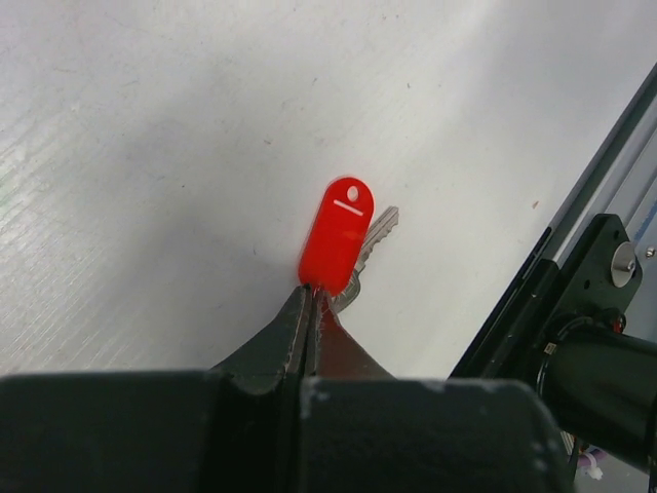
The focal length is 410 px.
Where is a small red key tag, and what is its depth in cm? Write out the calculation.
Pixel: (339, 231)
Opposite edges: (313, 225), (362, 244)
Apparent size = sqrt((362 - 313)^2 + (244 - 225)^2) = 53 px
Physical size ≈ 2.0 cm
Distance from the camera = focal length * physical size / apparent size = 410 * 2.0 / 53 = 15.5 cm
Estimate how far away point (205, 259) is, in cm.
13.5
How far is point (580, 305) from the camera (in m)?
0.237
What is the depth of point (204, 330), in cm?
13.9
